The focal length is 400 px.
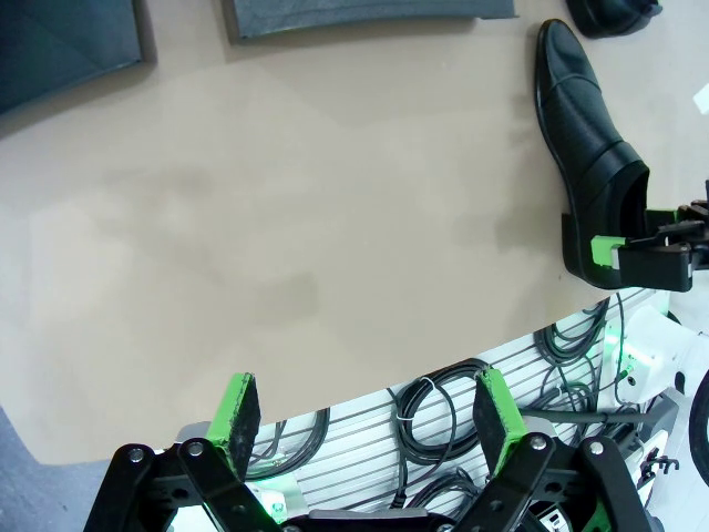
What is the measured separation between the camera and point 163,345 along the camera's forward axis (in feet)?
0.993

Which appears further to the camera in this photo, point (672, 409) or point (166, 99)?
point (672, 409)

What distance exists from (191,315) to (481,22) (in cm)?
36.6

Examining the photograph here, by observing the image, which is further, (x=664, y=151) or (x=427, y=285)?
(x=664, y=151)

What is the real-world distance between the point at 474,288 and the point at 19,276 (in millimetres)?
414

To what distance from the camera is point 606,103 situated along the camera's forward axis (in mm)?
368

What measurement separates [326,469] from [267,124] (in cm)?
47.7

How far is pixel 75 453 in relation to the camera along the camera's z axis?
0.298 meters

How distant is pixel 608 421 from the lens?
2.235 ft

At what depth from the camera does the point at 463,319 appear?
37.3 cm

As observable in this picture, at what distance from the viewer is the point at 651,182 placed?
414mm

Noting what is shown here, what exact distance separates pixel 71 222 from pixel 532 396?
0.692 m

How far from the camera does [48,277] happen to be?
0.864 feet

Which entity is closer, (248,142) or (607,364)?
(248,142)

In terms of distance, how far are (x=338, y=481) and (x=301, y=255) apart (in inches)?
16.02

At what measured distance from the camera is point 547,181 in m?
0.365

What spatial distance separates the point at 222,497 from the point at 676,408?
2.312m

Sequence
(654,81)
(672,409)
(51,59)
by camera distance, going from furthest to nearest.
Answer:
(672,409) → (654,81) → (51,59)

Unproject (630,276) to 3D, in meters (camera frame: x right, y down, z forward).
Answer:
(0.227, 0.005, 0.273)

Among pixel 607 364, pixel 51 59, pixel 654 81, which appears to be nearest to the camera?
pixel 51 59

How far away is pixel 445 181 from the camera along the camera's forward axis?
13.22 inches

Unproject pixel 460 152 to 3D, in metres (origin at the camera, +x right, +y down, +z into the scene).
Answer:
(0.094, -0.104, 0.333)

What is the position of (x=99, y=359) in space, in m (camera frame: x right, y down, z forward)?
(-0.218, 0.076, 0.290)
